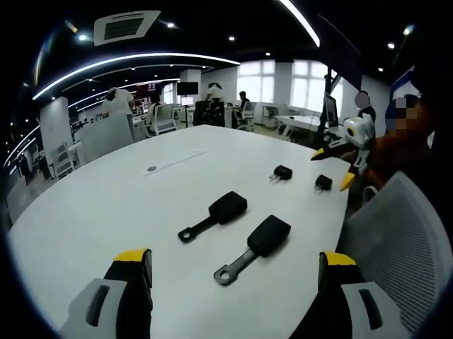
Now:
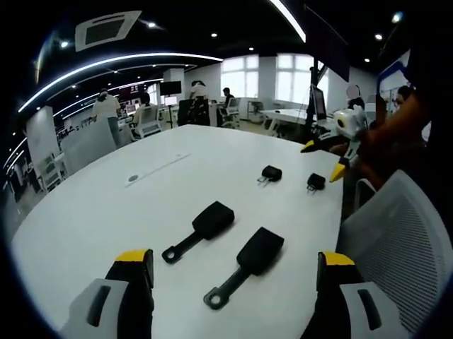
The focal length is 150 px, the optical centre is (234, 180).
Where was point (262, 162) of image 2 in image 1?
[274, 162]
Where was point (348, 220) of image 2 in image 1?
[351, 219]
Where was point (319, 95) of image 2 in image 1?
[332, 103]
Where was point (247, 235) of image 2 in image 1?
[257, 223]
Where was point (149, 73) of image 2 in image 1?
[166, 73]
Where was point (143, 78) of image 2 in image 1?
[160, 76]
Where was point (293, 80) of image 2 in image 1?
[308, 87]
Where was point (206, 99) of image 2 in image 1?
[222, 102]
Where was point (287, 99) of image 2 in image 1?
[301, 105]
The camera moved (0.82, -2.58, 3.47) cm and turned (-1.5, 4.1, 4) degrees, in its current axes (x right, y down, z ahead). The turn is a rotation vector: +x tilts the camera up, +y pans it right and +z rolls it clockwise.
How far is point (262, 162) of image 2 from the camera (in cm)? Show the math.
Same point in image 1: (274, 162)
Lens distortion: small
Without the rotation = (274, 162) rotated by (1.5, -4.1, -4) degrees = (261, 156)
Parallax in y = 156 - 162 = -6 px, too small to triangulate
Estimated depth ≈ 52.0 cm
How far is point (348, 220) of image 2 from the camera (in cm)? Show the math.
Same point in image 1: (351, 219)
Lens distortion: too large to triangulate
Estimated depth ≈ 26.2 cm
